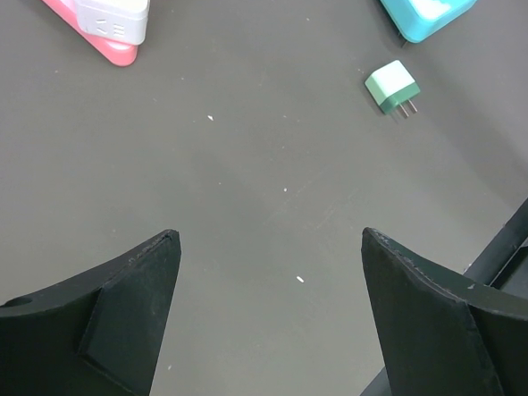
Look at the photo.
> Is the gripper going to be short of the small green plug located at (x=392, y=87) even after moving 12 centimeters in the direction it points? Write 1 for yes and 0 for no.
1
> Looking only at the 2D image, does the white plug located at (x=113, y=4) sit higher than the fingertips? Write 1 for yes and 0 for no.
1.
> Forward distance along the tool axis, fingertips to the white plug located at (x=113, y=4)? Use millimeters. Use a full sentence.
Ignoring sideways offset, the white plug located at (x=113, y=4) is ahead of the fingertips along the tool axis by 209 millimeters.
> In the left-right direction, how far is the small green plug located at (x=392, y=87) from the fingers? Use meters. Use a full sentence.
Taken left-right from the claw, the small green plug located at (x=392, y=87) is located 0.131 meters to the right.
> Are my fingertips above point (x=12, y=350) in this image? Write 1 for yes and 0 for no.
1.
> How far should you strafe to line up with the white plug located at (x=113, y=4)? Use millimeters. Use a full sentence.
With respect to the gripper tips, the lateral displacement of the white plug located at (x=113, y=4) is 126 millimeters to the left.
